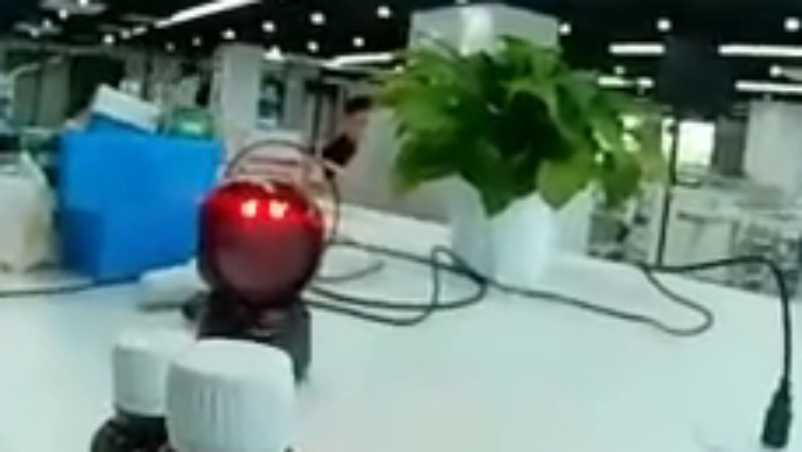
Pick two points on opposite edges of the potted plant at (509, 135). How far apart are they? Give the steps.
Physical size ≈ 25.7 cm
Edge pixels: (431, 47), (568, 202)
Size in the image = √((568 - 431)² + (202 - 47)²) = 207 px
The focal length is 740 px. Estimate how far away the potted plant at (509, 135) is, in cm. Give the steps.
Distance from the camera = focal length · physical size / size in the image = 740 · 25.7 / 207 = 91.9 cm
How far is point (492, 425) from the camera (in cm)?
45.4
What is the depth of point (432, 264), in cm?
103.0
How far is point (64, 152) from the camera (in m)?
0.655
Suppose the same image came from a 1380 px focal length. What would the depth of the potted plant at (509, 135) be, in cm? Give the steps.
Distance from the camera = focal length · physical size / size in the image = 1380 · 25.7 / 207 = 171.3 cm
